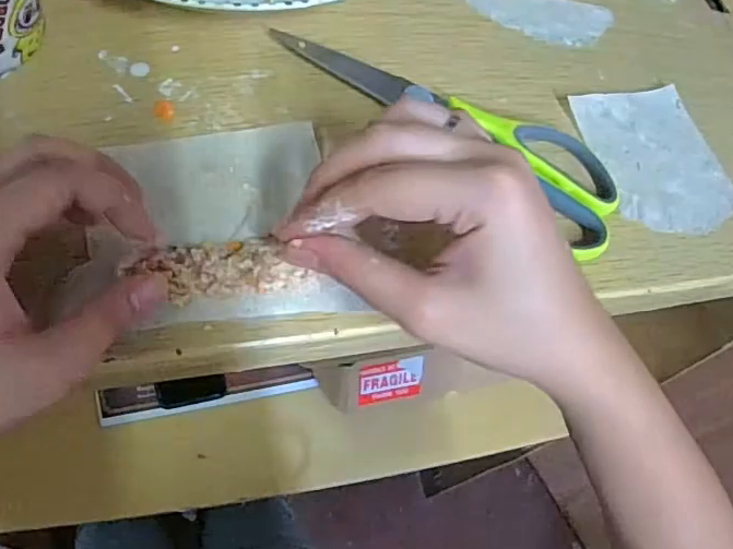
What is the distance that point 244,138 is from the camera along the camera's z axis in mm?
309

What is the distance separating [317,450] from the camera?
2.418 feet

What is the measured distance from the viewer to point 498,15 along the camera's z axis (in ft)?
1.35

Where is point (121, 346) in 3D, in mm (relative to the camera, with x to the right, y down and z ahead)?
(-98, 29, 257)

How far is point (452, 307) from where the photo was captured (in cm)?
23.7

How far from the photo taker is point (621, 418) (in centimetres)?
26.4

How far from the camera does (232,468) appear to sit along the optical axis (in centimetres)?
69.5

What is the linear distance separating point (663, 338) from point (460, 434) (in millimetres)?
309

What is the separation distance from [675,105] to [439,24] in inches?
6.88

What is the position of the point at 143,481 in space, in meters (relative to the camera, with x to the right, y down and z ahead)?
(-0.232, 0.221, 0.660)

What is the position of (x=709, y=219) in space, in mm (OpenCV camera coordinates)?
(220, -39, 384)

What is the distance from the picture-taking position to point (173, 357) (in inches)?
10.35

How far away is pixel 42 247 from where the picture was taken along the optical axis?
259mm

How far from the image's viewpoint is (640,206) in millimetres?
366
